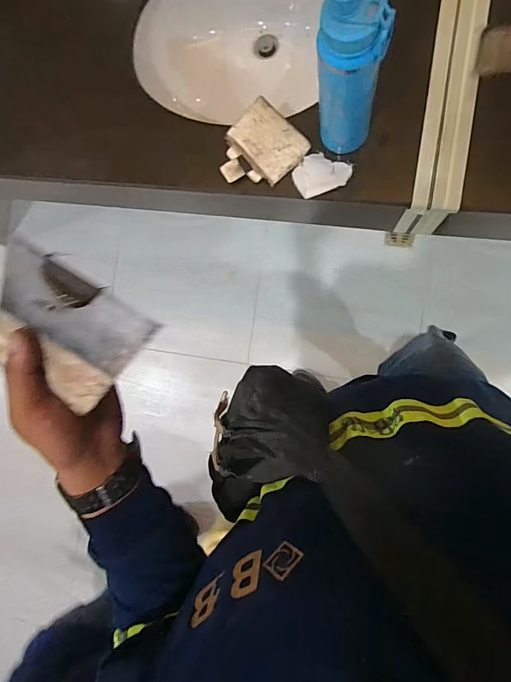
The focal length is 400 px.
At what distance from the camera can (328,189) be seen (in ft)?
2.222

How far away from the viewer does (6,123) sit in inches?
36.44

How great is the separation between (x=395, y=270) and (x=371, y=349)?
0.304 metres

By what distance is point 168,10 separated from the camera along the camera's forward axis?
785mm

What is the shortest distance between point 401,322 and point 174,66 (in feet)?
3.518

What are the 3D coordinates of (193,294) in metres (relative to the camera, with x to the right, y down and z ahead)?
(-0.260, -0.195, 1.667)

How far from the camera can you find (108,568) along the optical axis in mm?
384

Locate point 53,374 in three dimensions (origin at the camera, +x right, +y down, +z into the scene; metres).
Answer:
(-0.147, 0.024, 0.289)

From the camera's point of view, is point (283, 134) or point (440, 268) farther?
point (440, 268)

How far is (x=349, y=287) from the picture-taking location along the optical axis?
1.500 m

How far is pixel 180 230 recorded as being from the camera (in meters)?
1.650

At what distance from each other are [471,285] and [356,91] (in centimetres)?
110.8

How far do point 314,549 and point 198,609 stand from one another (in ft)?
0.322

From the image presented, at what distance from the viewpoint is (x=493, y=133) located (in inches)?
26.07

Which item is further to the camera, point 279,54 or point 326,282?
point 326,282

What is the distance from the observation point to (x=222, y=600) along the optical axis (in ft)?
0.868

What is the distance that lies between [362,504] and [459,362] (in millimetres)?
531

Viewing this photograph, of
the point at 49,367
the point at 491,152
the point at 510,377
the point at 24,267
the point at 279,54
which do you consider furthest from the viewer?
the point at 510,377

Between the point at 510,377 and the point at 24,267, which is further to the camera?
the point at 510,377

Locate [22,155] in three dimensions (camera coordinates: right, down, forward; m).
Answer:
(-0.569, -0.452, 0.967)

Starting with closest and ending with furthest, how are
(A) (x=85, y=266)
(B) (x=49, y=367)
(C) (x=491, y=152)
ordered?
1. (B) (x=49, y=367)
2. (C) (x=491, y=152)
3. (A) (x=85, y=266)

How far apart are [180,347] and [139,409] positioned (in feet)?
0.961

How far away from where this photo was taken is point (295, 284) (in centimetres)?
154.4
